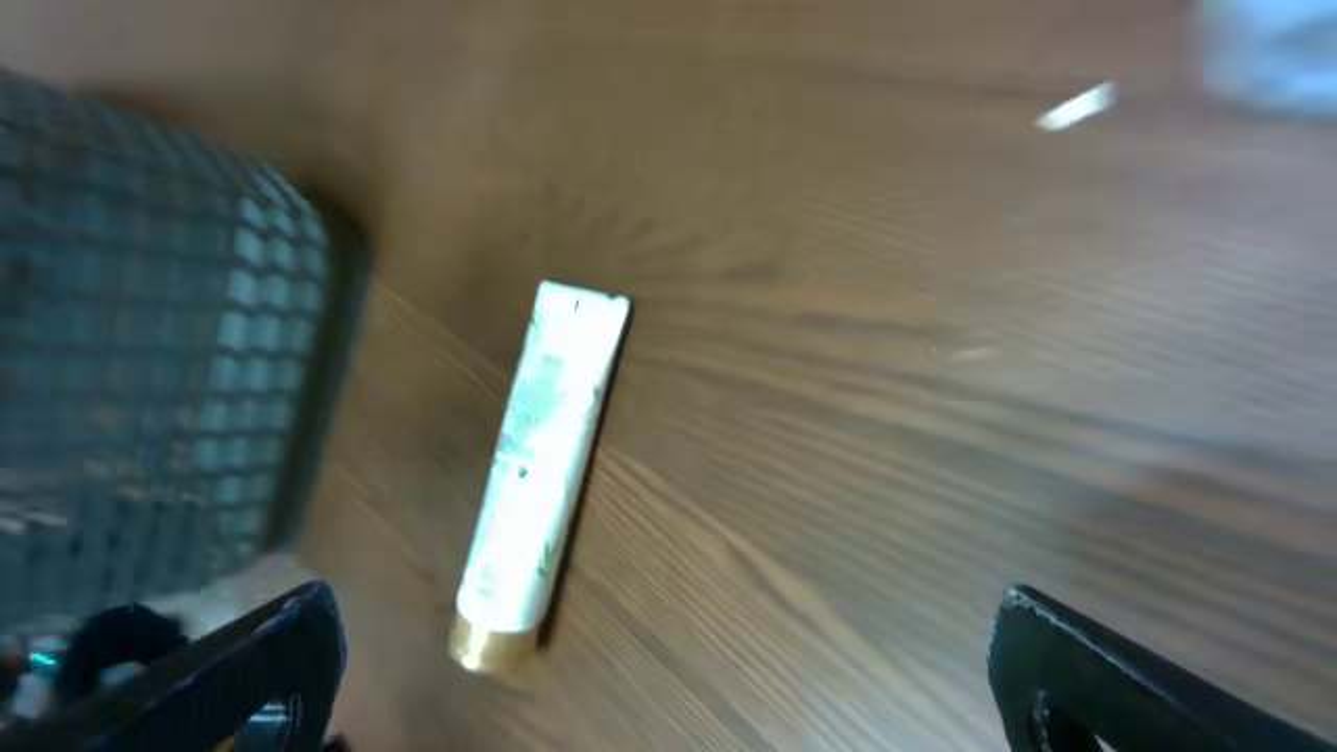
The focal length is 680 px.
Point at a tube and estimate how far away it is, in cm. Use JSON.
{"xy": [537, 477], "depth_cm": 35.8}
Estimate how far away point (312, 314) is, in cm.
54.3
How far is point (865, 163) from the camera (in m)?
0.28
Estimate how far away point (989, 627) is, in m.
0.24
